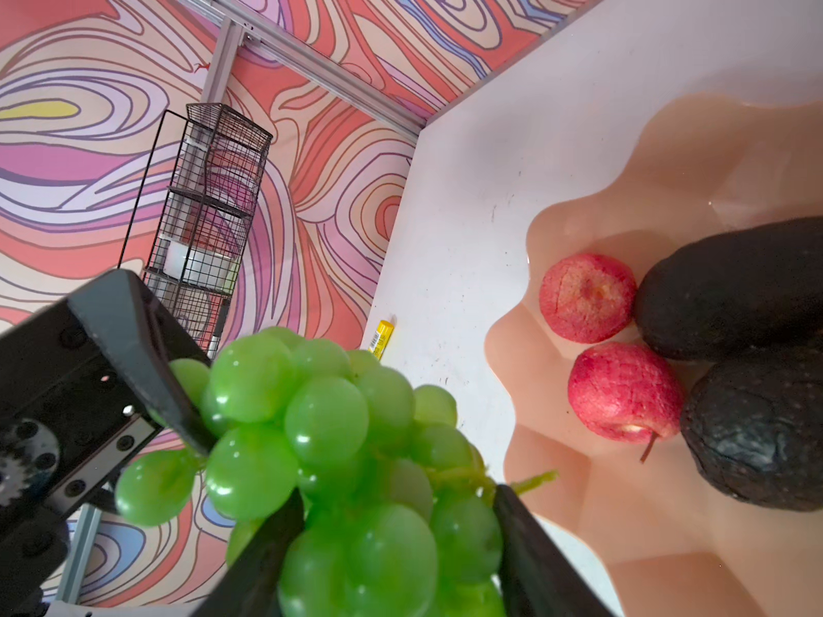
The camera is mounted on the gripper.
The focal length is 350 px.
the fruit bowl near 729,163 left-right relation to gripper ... right
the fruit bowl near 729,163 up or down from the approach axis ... up
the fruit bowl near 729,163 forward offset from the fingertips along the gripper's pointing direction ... 13.8 cm
